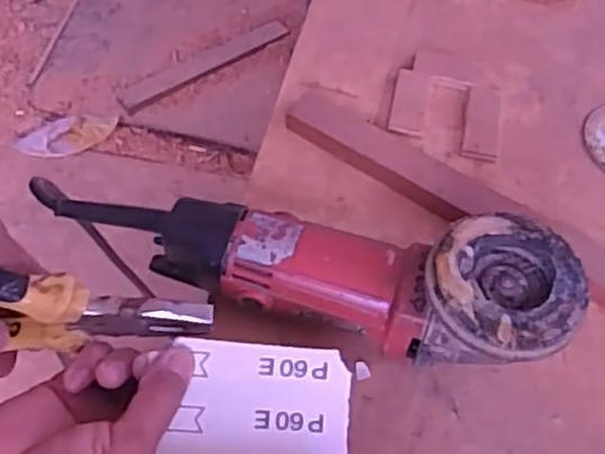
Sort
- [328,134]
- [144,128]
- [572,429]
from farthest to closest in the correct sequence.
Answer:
[144,128], [328,134], [572,429]

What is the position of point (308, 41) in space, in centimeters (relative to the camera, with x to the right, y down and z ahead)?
(0.5, -16.3, 66.0)

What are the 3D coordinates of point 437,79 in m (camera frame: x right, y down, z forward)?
(0.116, -0.126, 0.639)

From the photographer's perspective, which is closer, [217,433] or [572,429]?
[217,433]

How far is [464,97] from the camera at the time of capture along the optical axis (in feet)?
2.069

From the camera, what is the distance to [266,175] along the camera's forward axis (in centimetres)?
57.3

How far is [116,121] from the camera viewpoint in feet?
5.782

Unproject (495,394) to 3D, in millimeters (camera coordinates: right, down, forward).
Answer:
(127, 110, 487)

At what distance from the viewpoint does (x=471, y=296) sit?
1.370 ft

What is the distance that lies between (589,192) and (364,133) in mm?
184

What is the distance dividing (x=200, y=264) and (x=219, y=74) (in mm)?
1418

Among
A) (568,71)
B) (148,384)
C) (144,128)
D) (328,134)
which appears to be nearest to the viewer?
(148,384)

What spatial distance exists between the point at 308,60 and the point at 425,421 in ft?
1.061

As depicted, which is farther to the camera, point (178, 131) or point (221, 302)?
point (178, 131)

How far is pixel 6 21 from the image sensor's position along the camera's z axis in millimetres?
1998

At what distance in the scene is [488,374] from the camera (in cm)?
49.6

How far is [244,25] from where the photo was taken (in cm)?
197.7

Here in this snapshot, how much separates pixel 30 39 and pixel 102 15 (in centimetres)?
19.3

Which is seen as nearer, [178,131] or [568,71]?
[568,71]

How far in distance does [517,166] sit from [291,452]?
0.306 metres

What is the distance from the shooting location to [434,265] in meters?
0.431

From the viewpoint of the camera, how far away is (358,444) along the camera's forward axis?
46.2 cm

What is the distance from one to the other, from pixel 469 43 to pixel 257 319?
1.123 feet
